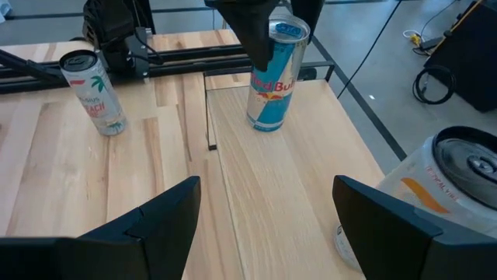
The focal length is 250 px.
1. If a box is put right beside the black-topped can near (81, 67) on its left-hand side in the picture, is it horizontally closer to the blue-tab can near (272, 86) than the black-topped can near (81, 67) is?
no
2. If the blue-tab can near (272, 86) and the white can near (443, 180) swapped places, would the blue-tab can near (272, 86) end up farther from the camera than it is now?
no
3. Suppose someone at the camera is told the blue-tab can near (272, 86) is leftward of the black-topped can near (81, 67). Were they told the truth?
no
4. Would the white can near (443, 180) take up more of the picture if it were relocated to the blue-tab can near (272, 86)'s position?
no
5. Viewed upside down, would the white can near (443, 180) look higher in the photo than the black-topped can near (81, 67)?
yes
6. The white can near (443, 180) would fall on which page of a book spread, left or right, if the image is printed as-is?
right
